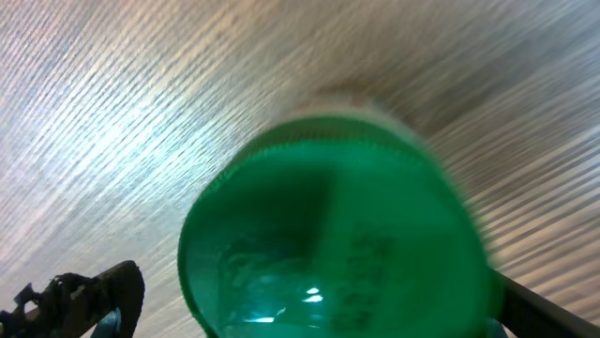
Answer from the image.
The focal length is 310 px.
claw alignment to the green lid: right by 0.9cm / up by 2.3cm
